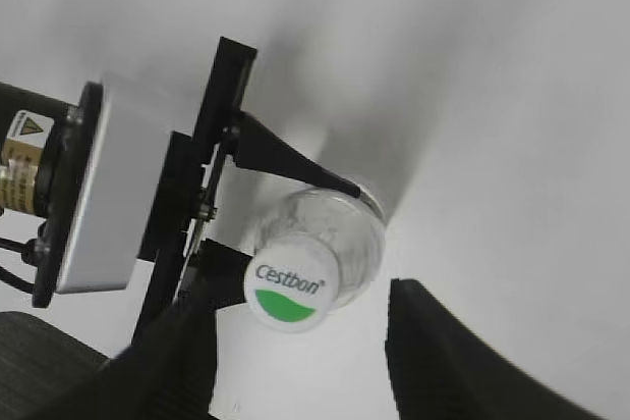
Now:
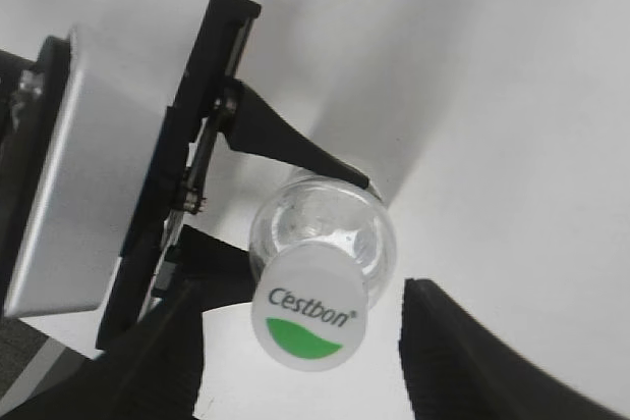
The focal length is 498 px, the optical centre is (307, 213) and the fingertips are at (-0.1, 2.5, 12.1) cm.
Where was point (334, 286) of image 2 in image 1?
[309, 264]
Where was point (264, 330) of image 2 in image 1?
[253, 299]
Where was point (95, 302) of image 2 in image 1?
[124, 281]
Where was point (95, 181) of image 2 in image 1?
[119, 182]
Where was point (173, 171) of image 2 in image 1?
[188, 185]
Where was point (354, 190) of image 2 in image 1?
[343, 197]
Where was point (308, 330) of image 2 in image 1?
[288, 298]
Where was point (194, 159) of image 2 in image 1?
[210, 178]
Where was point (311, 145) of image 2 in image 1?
[309, 162]
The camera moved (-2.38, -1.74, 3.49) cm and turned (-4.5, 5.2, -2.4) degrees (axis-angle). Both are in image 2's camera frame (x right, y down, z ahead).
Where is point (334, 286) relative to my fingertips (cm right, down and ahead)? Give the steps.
Match in image 1: (309, 264)
Lens distortion: small
Corrected for the turn = (309, 264) rotated by (4.5, -5.2, 2.4) degrees = (262, 224)
Shift in x = 262 − 334 = -72 px
Pixels from centre = 262 − 307 = -45 px
Depth = (focal length × move right − pixels from centre × move ahead) / shift = (498 × (-2.38) − (-45) × 3.49) / (-72) = (-1185.24 − (-157.05)) / (-72) = -1028.19 / (-72) = 14.3 cm
Right of the camera = (x − centre x) × depth / focal length = (334 − 307) × 14.3 / 498 = 0.8 cm
Down from the camera = (y − centre y) × depth / focal length = (286 − 213) × 14.3 / 498 = 2.1 cm
Offset = (right, down, depth) − fingertips = (0.8, 2.1, 14.3) − (-0.1, 2.5, 12.1) = (0.9, -0.4, 2.2) cm
Between the fingers? no
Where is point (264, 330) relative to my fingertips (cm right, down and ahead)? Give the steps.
Match in image 1: (253, 299)
Lens distortion: small
Corrected for the turn = (253, 299) rotated by (4.5, -5.2, 2.4) degrees = (205, 257)
Shift in y = 257 − 330 = -73 px
Pixels from centre = 257 − 213 = 44 px
Depth = (focal length × move down − pixels from centre × move ahead) / shift = (498 × (-1.74) − 44 × 3.49) / (-73) = (-866.52 − 153.56) / (-73) = -1020.08 / (-73) = 14.0 cm
Right of the camera = (x − centre x) × depth / focal length = (264 − 307) × 14.0 / 498 = -1.2 cm
Down from the camera = (y − centre y) × depth / focal length = (330 − 213) × 14.0 / 498 = 3.3 cm
Offset = (right, down, depth) − fingertips = (-1.2, 3.3, 14.0) − (-0.1, 2.5, 12.1) = (-1.1, 0.8, 1.9) cm
Between the fingers? maybe
